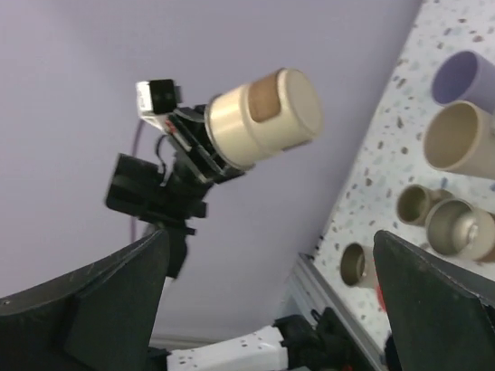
Q1. Suppose two grippers wait at opposite side edges of the image. Which one, left or right, has the shorter reach to the metallic cup @ <464, 232>?
A1. right

Q2. To get the beige cup @ <461, 144> out of the picture by the shortest sideways route, do I slide it left or right?
A2. right

